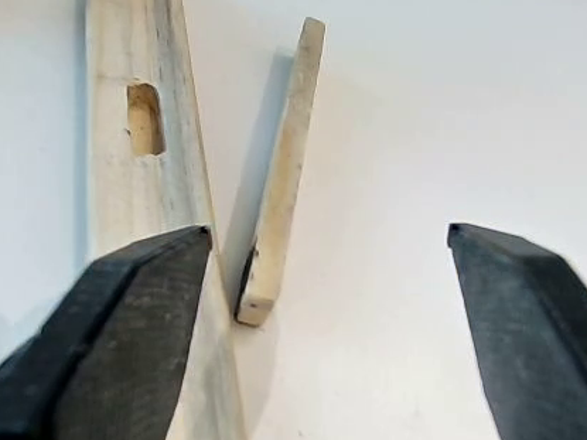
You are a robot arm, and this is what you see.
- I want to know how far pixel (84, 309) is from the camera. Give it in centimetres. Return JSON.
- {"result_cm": 6.6}
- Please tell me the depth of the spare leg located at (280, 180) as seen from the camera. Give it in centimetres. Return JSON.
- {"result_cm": 15.8}
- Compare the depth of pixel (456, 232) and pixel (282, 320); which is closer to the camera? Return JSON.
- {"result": "pixel (456, 232)"}
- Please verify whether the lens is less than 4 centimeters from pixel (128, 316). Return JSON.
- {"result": false}
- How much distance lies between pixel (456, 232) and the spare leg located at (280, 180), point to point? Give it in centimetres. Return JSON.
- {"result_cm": 7.9}
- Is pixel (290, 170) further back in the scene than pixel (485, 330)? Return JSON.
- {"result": true}
